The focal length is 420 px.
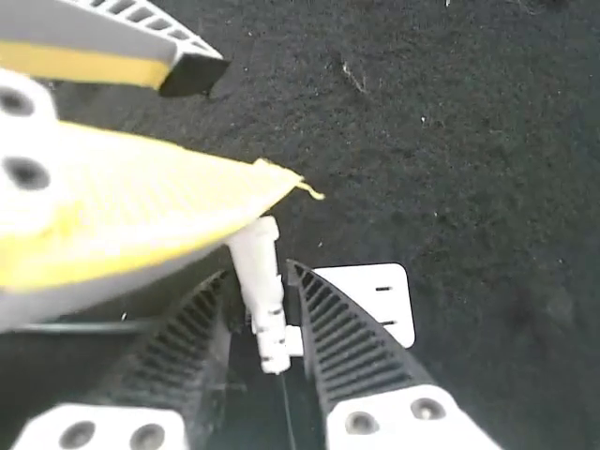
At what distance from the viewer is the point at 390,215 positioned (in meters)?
0.18

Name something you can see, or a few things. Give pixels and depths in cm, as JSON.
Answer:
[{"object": "outlet socket", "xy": [380, 298], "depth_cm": 15.1}, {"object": "slim white moulded plug", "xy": [267, 333], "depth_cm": 11.0}]

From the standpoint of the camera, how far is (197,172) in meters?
0.08

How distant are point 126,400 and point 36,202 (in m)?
0.04

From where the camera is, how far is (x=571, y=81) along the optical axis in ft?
0.68

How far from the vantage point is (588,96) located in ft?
0.68

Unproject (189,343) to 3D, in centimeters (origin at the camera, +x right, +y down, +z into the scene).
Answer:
(-2.3, 2.7, 9.3)

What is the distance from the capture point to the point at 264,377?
157 mm

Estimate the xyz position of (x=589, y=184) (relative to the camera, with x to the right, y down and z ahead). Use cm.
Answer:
(13.4, -1.6, 19.4)

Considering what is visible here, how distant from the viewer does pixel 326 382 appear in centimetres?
8.4

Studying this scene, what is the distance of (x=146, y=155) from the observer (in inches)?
2.90

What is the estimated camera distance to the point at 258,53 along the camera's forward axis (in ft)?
0.62

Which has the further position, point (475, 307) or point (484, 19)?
point (484, 19)

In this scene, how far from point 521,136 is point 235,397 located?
167 millimetres

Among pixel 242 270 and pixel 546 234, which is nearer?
pixel 242 270

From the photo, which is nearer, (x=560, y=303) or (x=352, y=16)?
(x=560, y=303)

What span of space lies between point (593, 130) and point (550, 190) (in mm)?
41

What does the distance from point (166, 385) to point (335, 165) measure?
0.398 feet
